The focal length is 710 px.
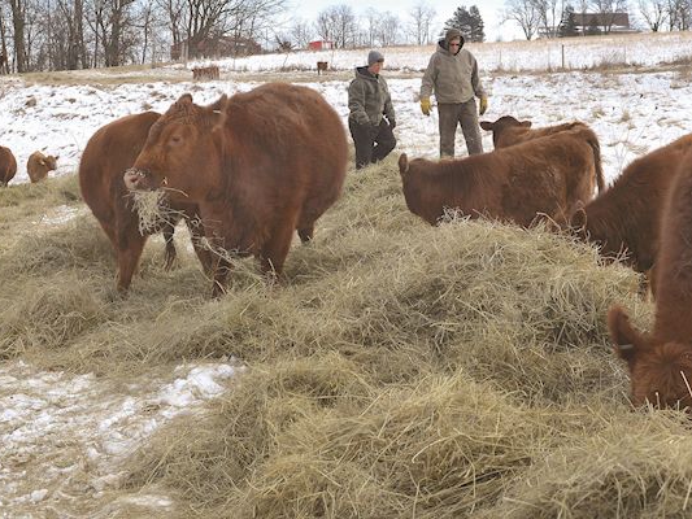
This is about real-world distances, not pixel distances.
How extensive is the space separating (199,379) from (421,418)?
1833 millimetres

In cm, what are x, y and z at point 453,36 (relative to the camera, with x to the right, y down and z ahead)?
(150, -310, 982)

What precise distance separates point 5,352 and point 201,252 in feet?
5.71

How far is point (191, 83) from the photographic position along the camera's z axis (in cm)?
2502

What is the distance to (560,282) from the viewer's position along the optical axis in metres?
4.33

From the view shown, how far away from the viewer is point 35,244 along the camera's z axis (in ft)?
24.6

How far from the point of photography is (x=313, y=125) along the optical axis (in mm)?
6836

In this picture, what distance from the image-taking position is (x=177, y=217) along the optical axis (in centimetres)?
622

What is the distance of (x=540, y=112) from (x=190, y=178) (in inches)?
481

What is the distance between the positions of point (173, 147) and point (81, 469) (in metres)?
2.75

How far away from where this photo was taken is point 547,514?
2313 mm

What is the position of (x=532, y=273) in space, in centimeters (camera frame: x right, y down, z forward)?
(119, 9, 447)

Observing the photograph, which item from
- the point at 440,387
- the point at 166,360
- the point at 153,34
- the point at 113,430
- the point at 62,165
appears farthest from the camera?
the point at 153,34

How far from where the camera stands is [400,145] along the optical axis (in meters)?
14.2

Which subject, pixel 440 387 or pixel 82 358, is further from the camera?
pixel 82 358

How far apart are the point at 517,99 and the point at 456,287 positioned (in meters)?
14.3

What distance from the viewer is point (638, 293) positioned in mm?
4735

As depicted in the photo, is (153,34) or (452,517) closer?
(452,517)

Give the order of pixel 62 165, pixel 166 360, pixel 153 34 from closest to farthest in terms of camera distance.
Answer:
pixel 166 360 → pixel 62 165 → pixel 153 34

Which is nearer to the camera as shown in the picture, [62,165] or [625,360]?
[625,360]

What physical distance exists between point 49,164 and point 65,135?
4.86 m

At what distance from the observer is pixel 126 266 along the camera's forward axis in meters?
6.28

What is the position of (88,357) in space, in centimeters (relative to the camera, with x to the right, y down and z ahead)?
(-177, 68, 497)
